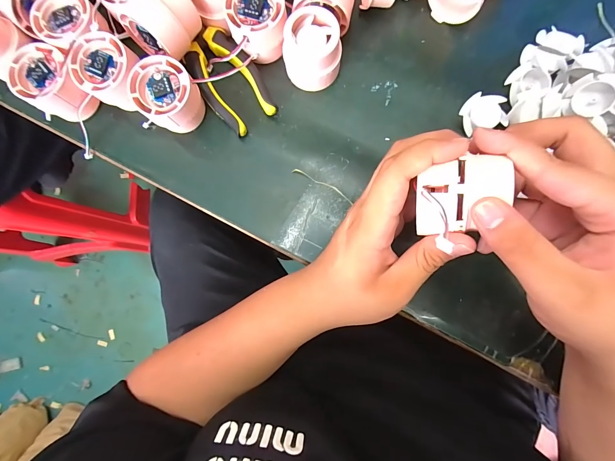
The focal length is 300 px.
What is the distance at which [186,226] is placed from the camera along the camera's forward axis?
0.447m

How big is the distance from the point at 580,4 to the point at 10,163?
31.24 inches

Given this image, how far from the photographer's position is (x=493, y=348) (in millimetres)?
273

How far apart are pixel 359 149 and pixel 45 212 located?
28.54 inches

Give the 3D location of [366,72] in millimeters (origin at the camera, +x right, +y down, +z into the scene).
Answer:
(59, -159, 303)

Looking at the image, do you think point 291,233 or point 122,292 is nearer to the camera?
point 291,233

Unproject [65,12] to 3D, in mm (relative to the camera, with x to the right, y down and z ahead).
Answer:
(-212, -191, 266)

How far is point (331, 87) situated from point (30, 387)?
147.1 centimetres

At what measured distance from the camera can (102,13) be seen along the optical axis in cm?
28.0

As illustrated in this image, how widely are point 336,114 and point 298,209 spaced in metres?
0.103

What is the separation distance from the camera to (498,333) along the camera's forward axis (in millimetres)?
275

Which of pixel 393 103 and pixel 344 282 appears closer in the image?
pixel 344 282

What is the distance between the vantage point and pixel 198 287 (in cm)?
46.2

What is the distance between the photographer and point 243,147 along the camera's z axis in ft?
0.997

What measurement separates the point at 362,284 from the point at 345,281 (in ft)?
0.039

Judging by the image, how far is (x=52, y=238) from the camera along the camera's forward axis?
1.115m

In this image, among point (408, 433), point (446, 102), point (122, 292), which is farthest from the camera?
point (122, 292)

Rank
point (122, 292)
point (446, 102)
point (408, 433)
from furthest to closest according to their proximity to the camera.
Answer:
1. point (122, 292)
2. point (446, 102)
3. point (408, 433)

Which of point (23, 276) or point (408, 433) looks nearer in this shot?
point (408, 433)

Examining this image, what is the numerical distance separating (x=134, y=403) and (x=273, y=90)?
33.1cm

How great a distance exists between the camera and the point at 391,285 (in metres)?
0.206

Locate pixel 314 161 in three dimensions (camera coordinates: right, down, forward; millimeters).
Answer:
(6, -66, 293)

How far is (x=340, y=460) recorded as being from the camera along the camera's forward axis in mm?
213
